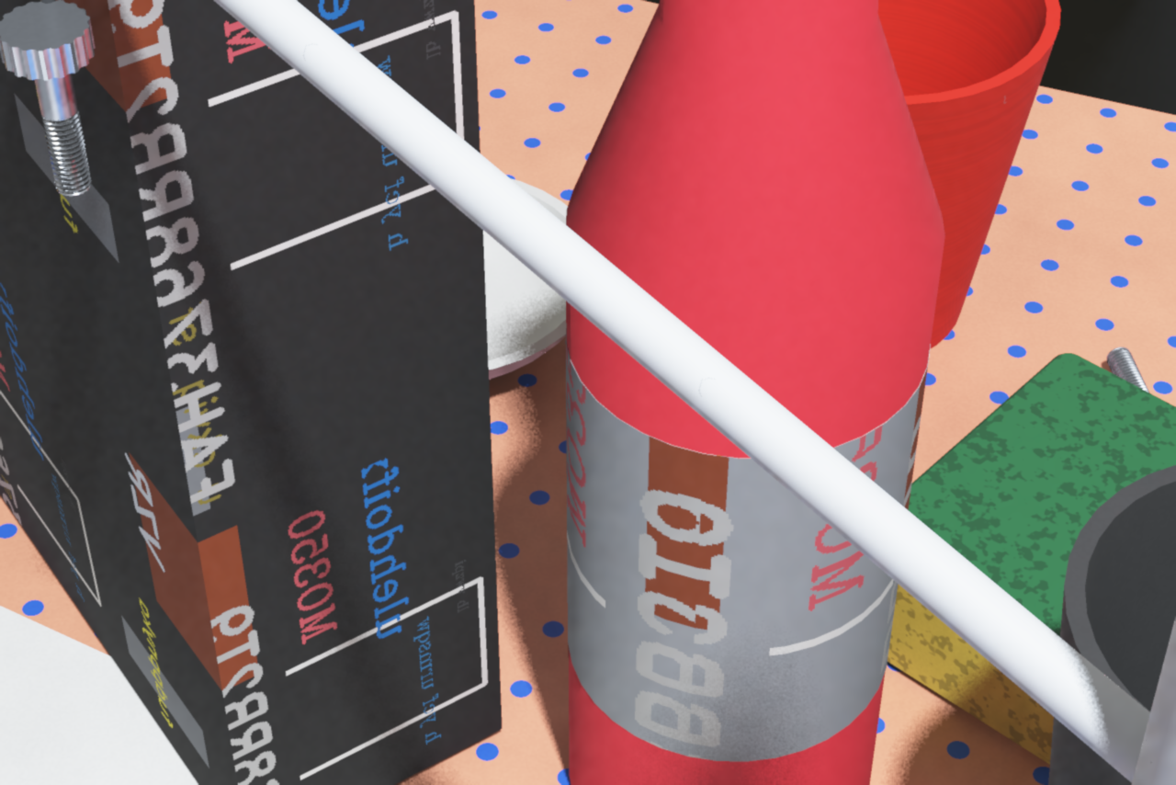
Range to the bolt at column 51, row 61?
A. 291 mm B. 639 mm
Answer: A.
I'd like the distance from the camera to pixel column 1052, row 76.
A. 3076 mm B. 1938 mm
Answer: B.
Depth to pixel column 48, row 450, please.
A. 821 mm B. 445 mm
Answer: B.
what depth is pixel column 200, row 308 at
A. 344 mm B. 157 mm C. 757 mm
Answer: A.
